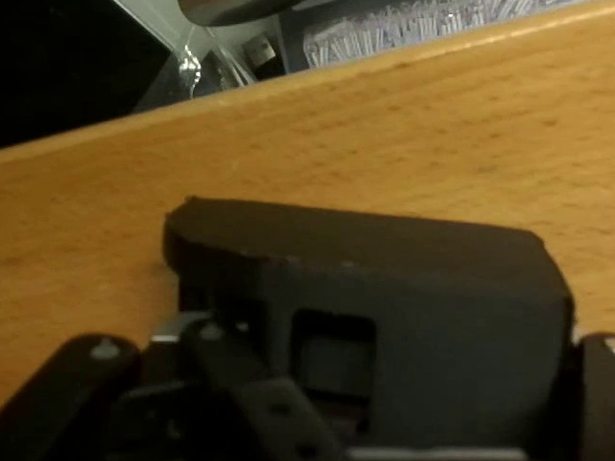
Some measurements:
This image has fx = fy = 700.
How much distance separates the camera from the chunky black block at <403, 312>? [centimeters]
Approximately 12.4 cm.
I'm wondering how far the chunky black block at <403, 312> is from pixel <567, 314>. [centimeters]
I'd say 2.6 cm.
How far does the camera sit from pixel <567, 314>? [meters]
It's about 0.124 m away.
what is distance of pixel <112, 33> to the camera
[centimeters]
About 29.1 cm.
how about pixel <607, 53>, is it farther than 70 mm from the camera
Yes.
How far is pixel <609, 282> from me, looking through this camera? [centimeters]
Close to 16.8 cm.
